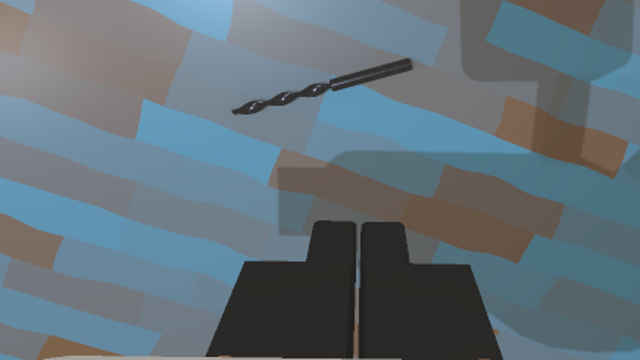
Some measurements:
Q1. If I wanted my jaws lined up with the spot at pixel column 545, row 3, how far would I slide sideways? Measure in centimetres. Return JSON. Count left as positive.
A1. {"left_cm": -6.5}

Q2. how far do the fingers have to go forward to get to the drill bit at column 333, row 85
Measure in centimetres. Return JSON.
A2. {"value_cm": 7.1}

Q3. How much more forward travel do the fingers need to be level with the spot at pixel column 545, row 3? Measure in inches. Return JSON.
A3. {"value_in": 3.0}

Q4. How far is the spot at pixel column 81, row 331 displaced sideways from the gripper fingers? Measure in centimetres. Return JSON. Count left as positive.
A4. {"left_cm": 11.4}

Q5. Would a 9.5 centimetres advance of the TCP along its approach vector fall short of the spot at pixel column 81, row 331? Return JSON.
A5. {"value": false}

